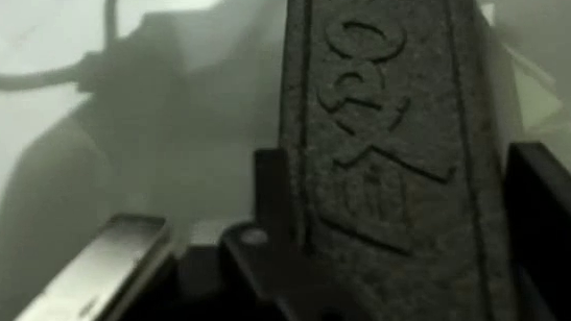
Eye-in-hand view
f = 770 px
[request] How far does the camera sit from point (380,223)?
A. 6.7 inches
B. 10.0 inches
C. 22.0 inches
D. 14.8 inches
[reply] A
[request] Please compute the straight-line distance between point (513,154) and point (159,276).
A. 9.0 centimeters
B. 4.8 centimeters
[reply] A
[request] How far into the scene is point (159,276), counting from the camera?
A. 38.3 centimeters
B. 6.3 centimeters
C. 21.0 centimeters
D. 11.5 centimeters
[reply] D
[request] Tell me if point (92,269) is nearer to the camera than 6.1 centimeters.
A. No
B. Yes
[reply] A
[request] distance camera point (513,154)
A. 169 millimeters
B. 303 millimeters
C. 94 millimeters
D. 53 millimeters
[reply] A
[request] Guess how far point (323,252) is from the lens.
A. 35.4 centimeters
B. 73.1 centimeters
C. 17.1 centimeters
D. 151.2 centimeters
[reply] C
